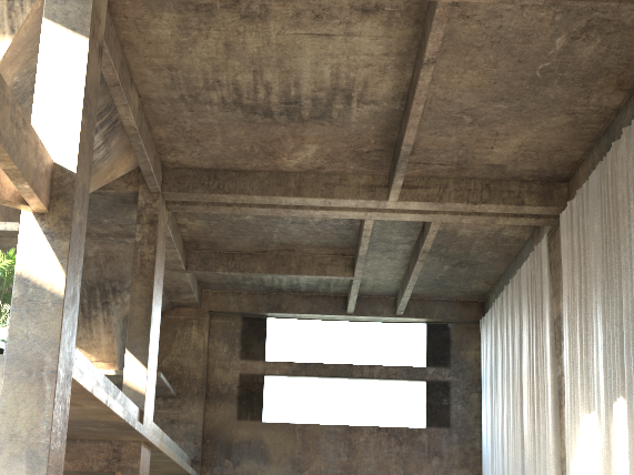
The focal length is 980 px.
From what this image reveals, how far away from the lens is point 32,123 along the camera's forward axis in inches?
474

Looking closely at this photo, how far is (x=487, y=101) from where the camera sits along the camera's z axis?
16623 mm

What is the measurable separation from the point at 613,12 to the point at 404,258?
11634mm

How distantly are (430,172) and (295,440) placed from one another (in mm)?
10904

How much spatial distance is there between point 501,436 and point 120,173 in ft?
37.6

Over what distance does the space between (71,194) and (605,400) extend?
923cm

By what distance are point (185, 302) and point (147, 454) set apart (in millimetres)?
9389

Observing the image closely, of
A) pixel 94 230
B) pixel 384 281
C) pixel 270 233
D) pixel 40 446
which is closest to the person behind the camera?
pixel 40 446

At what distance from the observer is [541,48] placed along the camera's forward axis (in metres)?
14.9

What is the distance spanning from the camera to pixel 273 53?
15356 mm

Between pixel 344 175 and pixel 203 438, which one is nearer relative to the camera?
pixel 344 175

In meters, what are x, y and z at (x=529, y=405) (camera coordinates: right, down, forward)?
(4.67, 3.71, 21.27)

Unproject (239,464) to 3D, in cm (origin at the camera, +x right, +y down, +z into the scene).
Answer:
(-220, 642, 2713)

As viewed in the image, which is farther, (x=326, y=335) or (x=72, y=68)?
(x=326, y=335)

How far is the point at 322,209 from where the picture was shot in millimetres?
20258

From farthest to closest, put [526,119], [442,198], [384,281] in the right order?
[384,281] → [442,198] → [526,119]

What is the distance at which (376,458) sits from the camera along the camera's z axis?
2725 cm

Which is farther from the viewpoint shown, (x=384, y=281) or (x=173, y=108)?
(x=384, y=281)

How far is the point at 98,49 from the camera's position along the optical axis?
1289 cm

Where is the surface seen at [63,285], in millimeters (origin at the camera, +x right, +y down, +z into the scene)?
(-2960, 569, 11381)

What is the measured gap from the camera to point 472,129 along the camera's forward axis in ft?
57.9

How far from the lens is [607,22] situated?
14.2 metres

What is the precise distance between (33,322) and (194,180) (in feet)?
28.7
